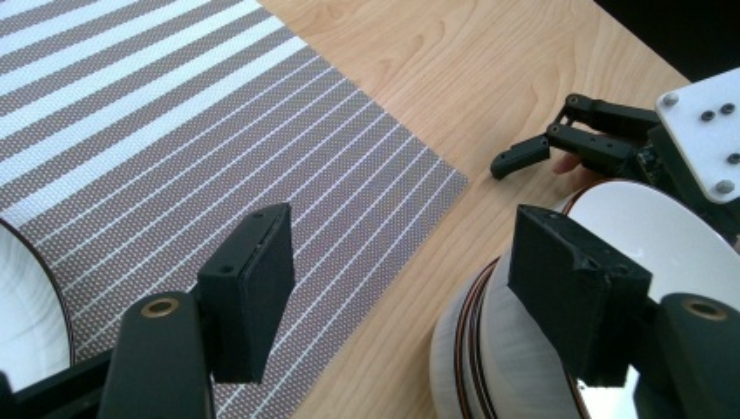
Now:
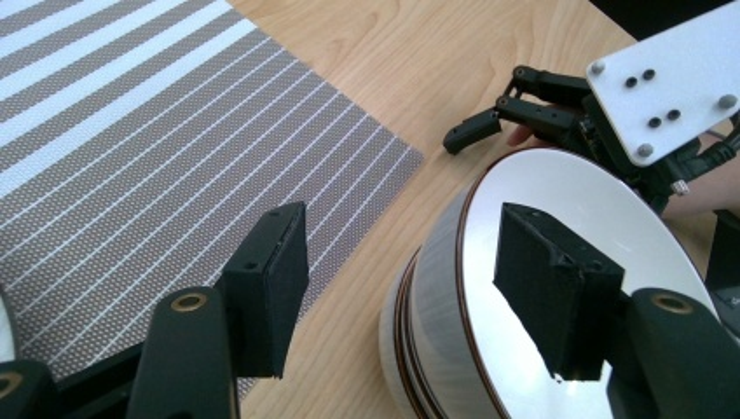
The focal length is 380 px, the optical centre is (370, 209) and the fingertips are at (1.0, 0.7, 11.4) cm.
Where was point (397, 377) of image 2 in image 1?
[455, 411]
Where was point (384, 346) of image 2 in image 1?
[440, 377]
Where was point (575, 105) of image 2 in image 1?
[630, 136]
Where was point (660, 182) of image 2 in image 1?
[728, 220]
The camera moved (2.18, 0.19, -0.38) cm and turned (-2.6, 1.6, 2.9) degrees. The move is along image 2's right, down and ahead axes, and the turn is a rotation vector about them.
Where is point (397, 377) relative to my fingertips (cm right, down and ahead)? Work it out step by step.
Match in image 1: (455, 411)
Lens distortion: small
Without the rotation = (455, 411) rotated by (2.6, -1.6, -2.9) degrees = (452, 384)
Parallax in x = 452 - 397 = 55 px
Pixels from centre = 452 - 370 = 82 px
Depth = (focal length * move right - pixels from centre * move ahead) / parallax = (380 * 2.18 - 82 * (-0.38)) / 55 = (828.4 - (-31.16)) / 55 = 859.56 / 55 = 15.6 cm
Right of the camera = (x - centre x) * depth / focal length = (397 - 370) * 15.6 / 380 = 1.1 cm
Down from the camera = (y - centre y) * depth / focal length = (377 - 209) * 15.6 / 380 = 6.9 cm
Offset = (right, down, depth) - fingertips = (1.1, 6.9, 15.6) - (1.0, 0.7, 11.4) = (0.1, 6.2, 4.2) cm
Would closing now pinch that exact spot? no
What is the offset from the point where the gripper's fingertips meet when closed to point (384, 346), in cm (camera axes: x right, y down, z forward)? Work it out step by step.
Match in image 1: (440, 377)
Lens distortion: small
Without the rotation = (440, 377) rotated by (2.6, -1.6, -2.9) degrees = (436, 353)
Parallax in x = 436 - 384 = 52 px
Pixels from centre = 436 - 370 = 66 px
Depth = (focal length * move right - pixels from centre * move ahead) / parallax = (380 * 2.18 - 66 * (-0.38)) / 52 = (828.4 - (-25.08)) / 52 = 853.48 / 52 = 16.4 cm
Right of the camera = (x - centre x) * depth / focal length = (384 - 370) * 16.4 / 380 = 0.6 cm
Down from the camera = (y - centre y) * depth / focal length = (346 - 209) * 16.4 / 380 = 5.9 cm
Offset = (right, down, depth) - fingertips = (0.6, 5.9, 16.4) - (1.0, 0.7, 11.4) = (-0.4, 5.2, 5.0) cm
Would closing now pinch that exact spot? no
